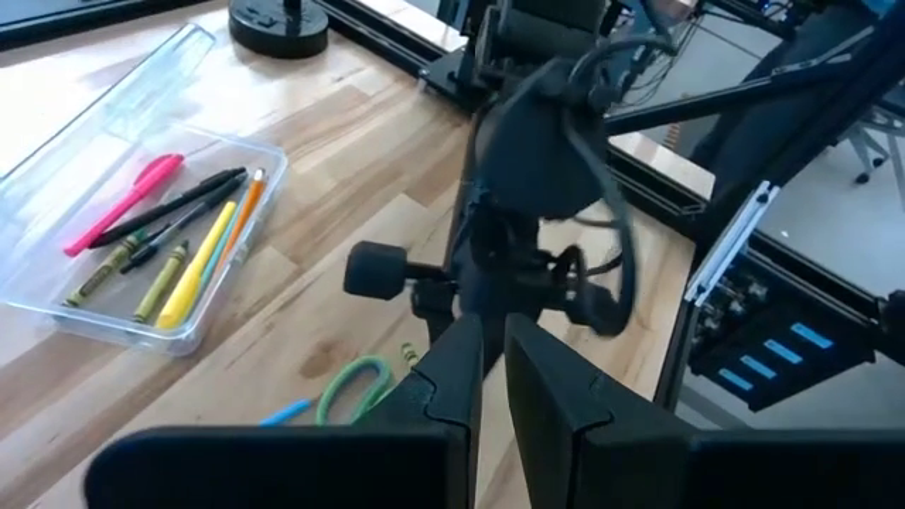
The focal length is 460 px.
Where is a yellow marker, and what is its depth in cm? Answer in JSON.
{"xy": [177, 306], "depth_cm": 34.6}
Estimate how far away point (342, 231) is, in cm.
43.9
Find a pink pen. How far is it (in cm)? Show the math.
Pixel: (164, 164)
Edges: (63, 251), (177, 154)
Span in the image = √((177 − 63)² + (251 − 154)²) = 150 px
Real span ≈ 12.7 cm
Distance = focal length × real span ÷ span in the image = 460 × 12.7 ÷ 150 = 38.9 cm
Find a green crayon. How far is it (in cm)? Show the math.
Pixel: (123, 249)
Edges: (69, 305), (144, 230)
Span in the image = √((144 − 69)² + (305 − 230)²) = 106 px
Real span ≈ 7.8 cm
Distance = focal length × real span ÷ span in the image = 460 × 7.8 ÷ 106 = 33.8 cm
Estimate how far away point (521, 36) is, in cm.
27.6
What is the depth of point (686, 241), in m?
0.578
